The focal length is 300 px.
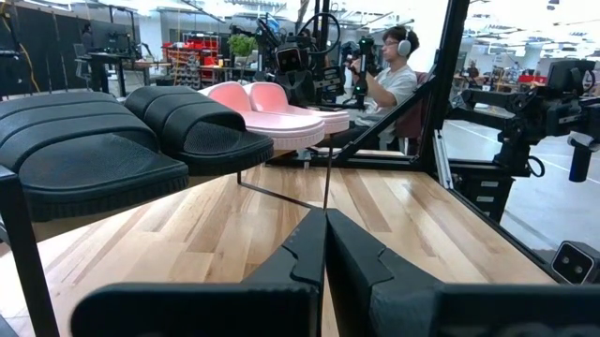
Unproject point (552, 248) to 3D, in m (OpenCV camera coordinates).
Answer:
(1.868, 0.576, 2.240)

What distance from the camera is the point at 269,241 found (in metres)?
0.451

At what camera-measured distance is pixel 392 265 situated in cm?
6.5

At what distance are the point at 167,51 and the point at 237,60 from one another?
7.187 ft

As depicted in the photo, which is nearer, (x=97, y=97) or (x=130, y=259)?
(x=97, y=97)

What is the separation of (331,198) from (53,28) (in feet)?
15.955

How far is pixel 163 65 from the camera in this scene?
444.9cm

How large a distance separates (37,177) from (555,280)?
55.8cm

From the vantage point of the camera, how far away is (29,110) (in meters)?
0.205

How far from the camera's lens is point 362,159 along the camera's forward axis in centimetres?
80.9

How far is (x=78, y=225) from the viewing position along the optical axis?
0.191m

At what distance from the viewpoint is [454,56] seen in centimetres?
69.7

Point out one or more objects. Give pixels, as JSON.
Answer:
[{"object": "seated person wearing headphones", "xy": [389, 80]}]

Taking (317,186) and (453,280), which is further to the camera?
(317,186)

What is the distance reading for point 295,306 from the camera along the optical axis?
0.115ft

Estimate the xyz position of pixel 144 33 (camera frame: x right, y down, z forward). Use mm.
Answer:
(-2255, -1986, 4322)

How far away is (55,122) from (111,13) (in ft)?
16.885
